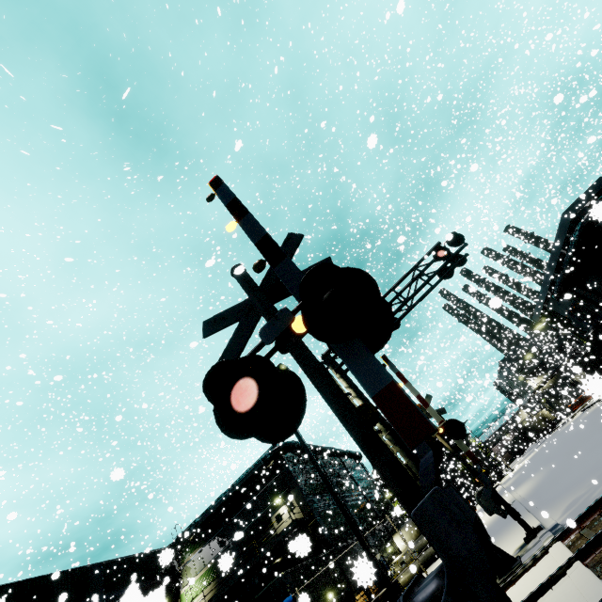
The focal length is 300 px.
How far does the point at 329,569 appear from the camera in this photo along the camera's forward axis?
894 inches

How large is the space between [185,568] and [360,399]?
32.1 metres

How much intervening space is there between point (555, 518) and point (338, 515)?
24347 mm

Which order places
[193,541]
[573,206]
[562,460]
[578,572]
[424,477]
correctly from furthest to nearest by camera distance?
[193,541], [573,206], [562,460], [578,572], [424,477]

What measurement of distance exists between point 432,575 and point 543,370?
82.1 meters

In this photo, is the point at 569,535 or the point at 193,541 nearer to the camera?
the point at 569,535

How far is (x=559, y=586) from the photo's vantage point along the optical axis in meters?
5.51

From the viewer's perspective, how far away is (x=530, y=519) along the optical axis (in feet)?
37.2

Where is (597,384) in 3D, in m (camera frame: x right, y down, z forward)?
(1.84, 0.52, 1.87)

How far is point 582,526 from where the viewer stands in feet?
23.5

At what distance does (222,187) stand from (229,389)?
3.71 metres

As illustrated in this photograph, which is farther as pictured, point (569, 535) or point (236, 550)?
point (236, 550)

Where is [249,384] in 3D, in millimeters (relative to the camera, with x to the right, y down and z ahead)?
(-473, 768, 2777)

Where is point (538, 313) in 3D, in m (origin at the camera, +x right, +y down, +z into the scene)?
(30.77, 1.65, 39.00)

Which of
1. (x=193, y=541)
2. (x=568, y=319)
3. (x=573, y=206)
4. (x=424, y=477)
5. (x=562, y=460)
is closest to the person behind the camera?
(x=424, y=477)

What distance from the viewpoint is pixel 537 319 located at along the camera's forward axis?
1586 inches

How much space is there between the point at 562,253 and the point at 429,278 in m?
25.3

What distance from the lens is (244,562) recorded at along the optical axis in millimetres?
27297

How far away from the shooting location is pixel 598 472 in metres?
11.2

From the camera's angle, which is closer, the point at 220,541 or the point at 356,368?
the point at 356,368

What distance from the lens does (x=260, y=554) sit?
2406 cm

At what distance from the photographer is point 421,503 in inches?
67.4

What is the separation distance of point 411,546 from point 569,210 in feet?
92.9
